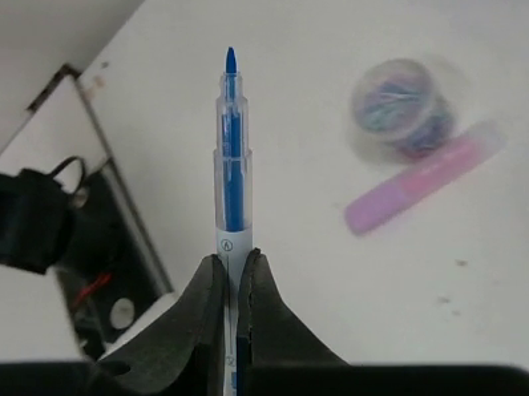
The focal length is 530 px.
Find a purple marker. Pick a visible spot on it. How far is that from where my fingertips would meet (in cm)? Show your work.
Where the fingertips would meet: at (239, 266), depth ≈ 14.9 cm
Purple marker: at (469, 149), depth ≈ 35.8 cm
Ahead = object depth − fingertip depth = 35.8 − 14.9 = 20.9 cm
Right of the fingertips ≈ 15.0 cm
Down from the fingertips ≈ -5.3 cm
Distance = √(ahead² + right² + down²) = √(20.9² + 15.0² + (-5.3)²) = 26.3 cm
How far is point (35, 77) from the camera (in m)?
0.73
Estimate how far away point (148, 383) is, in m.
0.06
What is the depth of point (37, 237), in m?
0.45
